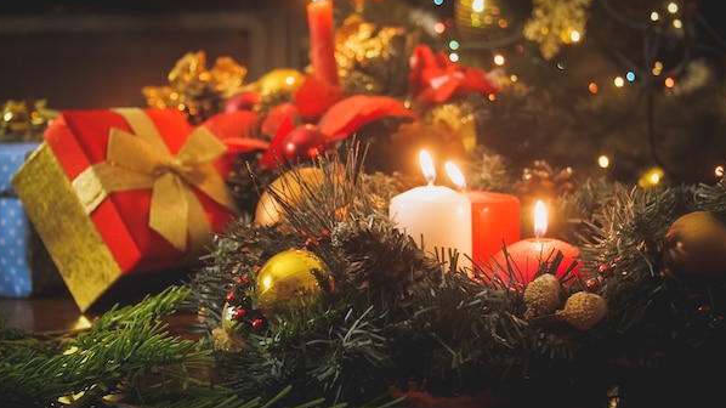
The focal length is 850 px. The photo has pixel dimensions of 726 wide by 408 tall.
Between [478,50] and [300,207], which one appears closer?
[300,207]

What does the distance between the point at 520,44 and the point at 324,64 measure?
48cm

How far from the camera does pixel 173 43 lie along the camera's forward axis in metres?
2.36

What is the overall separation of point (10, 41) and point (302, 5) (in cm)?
84

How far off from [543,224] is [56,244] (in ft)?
2.15

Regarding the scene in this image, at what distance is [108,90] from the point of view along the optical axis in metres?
2.42

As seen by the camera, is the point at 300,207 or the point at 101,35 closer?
the point at 300,207

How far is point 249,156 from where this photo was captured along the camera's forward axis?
124 centimetres

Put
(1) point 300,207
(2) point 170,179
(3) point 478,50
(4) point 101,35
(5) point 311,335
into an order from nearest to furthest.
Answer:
(5) point 311,335
(1) point 300,207
(2) point 170,179
(3) point 478,50
(4) point 101,35

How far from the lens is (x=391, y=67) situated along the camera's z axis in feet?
4.54

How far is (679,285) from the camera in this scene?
0.68 metres

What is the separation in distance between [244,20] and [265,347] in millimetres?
1773

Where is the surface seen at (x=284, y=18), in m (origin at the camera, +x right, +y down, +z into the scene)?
(-0.21, -0.50, 2.28)

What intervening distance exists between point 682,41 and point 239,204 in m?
0.84

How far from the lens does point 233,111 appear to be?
1.43 m

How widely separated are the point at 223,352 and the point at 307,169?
1.13ft

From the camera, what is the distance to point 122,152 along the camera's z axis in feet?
3.60

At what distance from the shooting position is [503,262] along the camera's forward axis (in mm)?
784

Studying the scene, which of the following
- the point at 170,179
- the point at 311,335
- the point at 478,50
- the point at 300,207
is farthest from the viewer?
the point at 478,50

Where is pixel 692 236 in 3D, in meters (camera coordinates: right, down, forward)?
(0.26, 0.03, 0.66)

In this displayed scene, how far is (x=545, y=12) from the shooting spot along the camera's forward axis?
1475 millimetres

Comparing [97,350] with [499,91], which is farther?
[499,91]

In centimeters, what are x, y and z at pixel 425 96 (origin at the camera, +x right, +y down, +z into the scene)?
(10, -17, 132)
